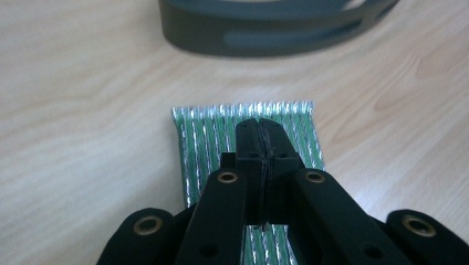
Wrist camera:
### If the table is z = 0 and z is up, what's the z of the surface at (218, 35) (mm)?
It's 22 mm up.

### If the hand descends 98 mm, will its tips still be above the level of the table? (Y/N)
N

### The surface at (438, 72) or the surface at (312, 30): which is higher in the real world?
It's the surface at (312, 30).

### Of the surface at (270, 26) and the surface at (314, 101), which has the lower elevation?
The surface at (314, 101) is lower.

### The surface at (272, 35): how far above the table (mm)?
Its height is 22 mm.

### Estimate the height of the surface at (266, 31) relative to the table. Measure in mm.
Its height is 26 mm.

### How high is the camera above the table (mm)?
It's 147 mm up.

